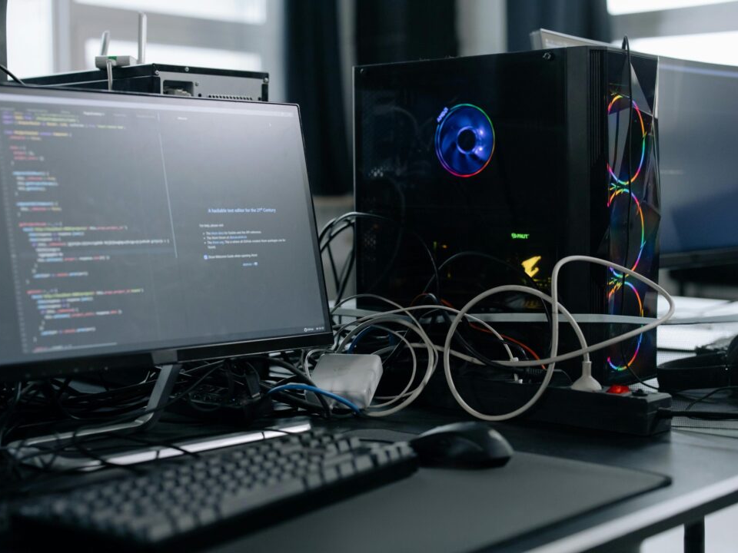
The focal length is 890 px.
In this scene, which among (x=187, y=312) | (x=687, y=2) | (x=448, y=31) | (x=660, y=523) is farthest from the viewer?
(x=448, y=31)

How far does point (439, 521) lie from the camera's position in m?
0.66

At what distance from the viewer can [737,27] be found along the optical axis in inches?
113

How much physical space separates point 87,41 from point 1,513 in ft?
8.92

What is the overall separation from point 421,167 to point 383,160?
0.22 ft

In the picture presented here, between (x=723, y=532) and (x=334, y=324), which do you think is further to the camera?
(x=723, y=532)

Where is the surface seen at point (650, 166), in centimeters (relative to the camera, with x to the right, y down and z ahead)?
(37, -15, 117)

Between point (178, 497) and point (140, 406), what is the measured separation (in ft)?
1.30

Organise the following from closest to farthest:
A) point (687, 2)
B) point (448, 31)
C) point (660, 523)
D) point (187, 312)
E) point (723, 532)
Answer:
point (660, 523), point (187, 312), point (723, 532), point (687, 2), point (448, 31)

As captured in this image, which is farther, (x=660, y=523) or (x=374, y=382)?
(x=374, y=382)

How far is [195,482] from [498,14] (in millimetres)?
3053

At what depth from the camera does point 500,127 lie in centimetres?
116

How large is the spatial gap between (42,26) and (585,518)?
9.30 feet

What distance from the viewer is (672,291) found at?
2727 mm

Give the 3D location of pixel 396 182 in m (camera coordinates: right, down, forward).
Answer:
(0.04, -0.13, 1.27)

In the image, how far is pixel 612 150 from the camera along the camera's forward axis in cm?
110

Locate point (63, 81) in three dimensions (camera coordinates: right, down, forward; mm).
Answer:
(-464, -296, 1346)

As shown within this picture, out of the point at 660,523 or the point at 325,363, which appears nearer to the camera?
the point at 660,523

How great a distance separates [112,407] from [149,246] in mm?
237

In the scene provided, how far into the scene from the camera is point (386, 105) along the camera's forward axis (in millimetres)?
1273

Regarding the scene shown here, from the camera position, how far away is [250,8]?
141 inches

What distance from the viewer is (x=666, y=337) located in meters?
1.61

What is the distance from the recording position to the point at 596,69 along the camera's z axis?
1094 millimetres
